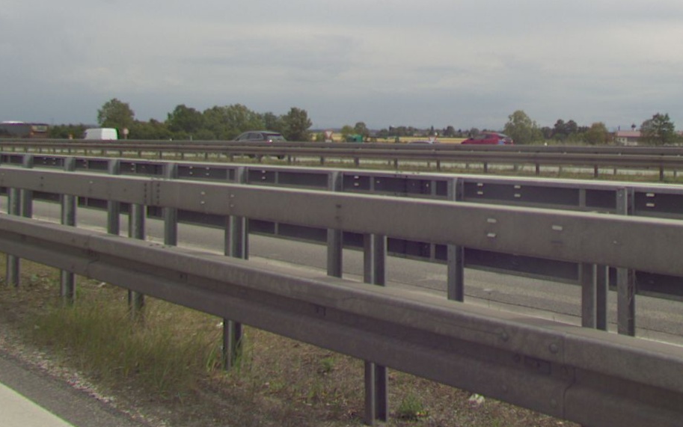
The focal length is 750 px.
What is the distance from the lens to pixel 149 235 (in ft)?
37.6

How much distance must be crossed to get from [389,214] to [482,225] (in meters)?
2.23

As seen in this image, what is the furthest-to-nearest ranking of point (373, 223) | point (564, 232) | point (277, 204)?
point (277, 204), point (373, 223), point (564, 232)

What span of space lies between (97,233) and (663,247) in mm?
7722

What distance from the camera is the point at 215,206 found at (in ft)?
50.7

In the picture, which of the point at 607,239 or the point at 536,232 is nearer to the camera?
the point at 607,239

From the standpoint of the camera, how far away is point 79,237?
11199 mm

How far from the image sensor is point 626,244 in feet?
30.7

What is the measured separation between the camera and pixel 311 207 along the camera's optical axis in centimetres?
1461

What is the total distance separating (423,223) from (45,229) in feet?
19.1

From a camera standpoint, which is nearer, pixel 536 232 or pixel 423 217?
pixel 536 232

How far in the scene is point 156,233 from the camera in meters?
11.7

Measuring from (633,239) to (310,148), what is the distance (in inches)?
832

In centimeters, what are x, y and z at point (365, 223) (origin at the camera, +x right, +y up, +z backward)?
(41, -15, -1206)

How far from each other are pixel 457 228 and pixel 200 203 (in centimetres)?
679

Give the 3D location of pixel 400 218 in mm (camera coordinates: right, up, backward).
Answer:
(1011, -87, -12561)

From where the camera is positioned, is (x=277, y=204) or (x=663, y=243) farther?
(x=277, y=204)

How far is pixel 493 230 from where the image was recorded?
35.5 feet

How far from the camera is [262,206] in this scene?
1510cm

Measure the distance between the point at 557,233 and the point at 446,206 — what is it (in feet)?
18.6

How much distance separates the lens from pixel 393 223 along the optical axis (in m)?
11.9

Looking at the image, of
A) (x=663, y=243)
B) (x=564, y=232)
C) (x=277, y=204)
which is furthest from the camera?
(x=277, y=204)

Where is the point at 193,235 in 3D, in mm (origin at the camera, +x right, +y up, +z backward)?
(-2125, -284, -11397)
